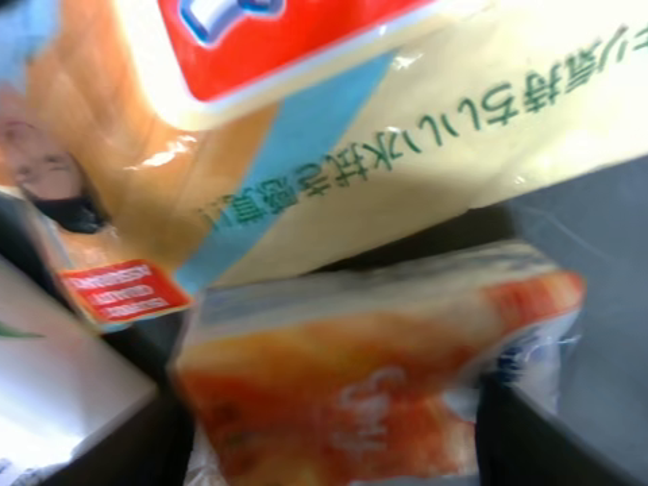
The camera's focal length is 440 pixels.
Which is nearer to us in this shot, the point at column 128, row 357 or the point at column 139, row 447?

point at column 139, row 447

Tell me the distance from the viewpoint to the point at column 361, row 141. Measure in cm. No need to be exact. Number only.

7

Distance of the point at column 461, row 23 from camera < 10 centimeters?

yes

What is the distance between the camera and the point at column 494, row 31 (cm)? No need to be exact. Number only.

6

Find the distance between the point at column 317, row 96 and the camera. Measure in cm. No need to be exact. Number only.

7

